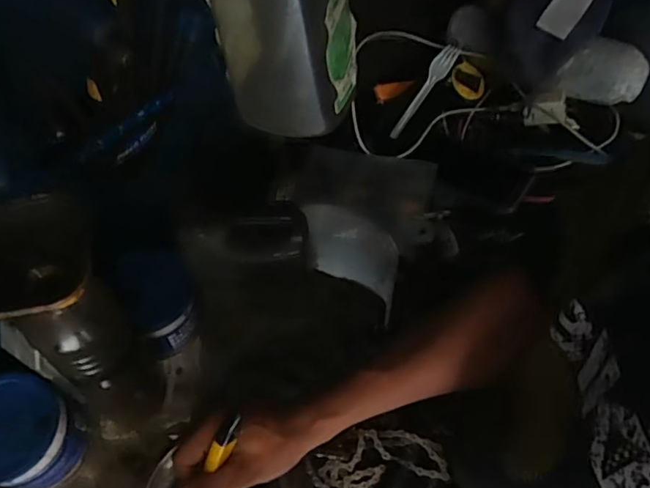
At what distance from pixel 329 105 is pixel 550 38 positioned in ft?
1.762

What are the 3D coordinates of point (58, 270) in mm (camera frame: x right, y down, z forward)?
(-205, 20, 424)

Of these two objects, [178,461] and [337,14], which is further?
[178,461]

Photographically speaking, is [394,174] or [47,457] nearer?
[47,457]

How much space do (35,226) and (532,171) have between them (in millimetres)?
557

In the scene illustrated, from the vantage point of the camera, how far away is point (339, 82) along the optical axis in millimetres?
260

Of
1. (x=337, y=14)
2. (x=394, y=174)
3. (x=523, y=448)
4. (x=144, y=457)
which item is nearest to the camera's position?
(x=337, y=14)

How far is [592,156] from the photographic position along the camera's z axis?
2.251 feet

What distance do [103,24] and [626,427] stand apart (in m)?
0.322

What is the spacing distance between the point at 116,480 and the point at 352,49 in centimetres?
53.7

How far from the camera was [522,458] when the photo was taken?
14.27 inches

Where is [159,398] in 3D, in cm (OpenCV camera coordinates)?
(-19.6, 18.3, 64.9)

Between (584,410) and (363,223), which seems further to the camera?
(363,223)

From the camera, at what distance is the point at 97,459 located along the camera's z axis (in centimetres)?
60.5

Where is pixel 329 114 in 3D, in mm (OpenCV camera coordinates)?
(2, -62, 271)

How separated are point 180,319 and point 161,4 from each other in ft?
1.090

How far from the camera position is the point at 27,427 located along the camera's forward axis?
1.763 ft

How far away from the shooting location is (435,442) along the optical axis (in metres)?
0.586

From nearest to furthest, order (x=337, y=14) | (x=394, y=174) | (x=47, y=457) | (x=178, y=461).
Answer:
1. (x=337, y=14)
2. (x=178, y=461)
3. (x=47, y=457)
4. (x=394, y=174)

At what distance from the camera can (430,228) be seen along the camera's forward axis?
0.674m

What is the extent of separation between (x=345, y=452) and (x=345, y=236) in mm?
232

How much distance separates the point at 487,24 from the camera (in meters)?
0.740

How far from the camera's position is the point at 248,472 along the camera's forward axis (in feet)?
1.522
